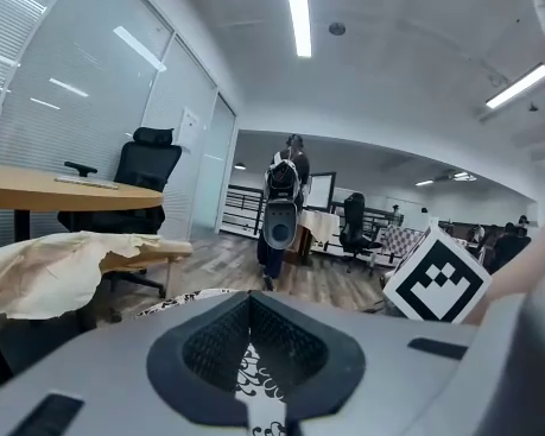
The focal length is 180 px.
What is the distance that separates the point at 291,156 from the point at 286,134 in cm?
167.7

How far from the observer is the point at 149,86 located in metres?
1.097

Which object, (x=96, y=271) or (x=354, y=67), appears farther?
(x=354, y=67)

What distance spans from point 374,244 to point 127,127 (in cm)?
320.7

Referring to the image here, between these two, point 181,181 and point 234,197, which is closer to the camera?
point 181,181

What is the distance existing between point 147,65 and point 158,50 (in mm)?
229

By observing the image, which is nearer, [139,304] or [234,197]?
[139,304]

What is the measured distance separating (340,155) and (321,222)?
3815mm

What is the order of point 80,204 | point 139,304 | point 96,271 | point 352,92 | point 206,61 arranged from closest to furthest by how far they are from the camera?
1. point 96,271
2. point 80,204
3. point 139,304
4. point 206,61
5. point 352,92

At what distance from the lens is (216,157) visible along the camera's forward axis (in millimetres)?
2662

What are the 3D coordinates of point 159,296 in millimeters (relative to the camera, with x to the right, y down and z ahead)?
(-730, 547, 1014)

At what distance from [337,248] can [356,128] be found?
2143mm

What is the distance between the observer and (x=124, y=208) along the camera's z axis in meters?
0.256

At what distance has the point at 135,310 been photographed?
79.9 cm

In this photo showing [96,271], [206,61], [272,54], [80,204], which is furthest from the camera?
[272,54]

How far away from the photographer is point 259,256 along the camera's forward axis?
196.4 cm

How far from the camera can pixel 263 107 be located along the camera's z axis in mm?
3075

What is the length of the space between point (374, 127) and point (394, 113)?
1.763ft

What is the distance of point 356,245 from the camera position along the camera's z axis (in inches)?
98.01

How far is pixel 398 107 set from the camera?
8.837 feet

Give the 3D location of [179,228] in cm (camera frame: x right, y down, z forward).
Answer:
(-116.9, 15.5, 209.0)

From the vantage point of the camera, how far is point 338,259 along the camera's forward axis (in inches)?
119.98

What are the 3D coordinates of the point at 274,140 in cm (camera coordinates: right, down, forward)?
(10.4, -205.9, 454.6)
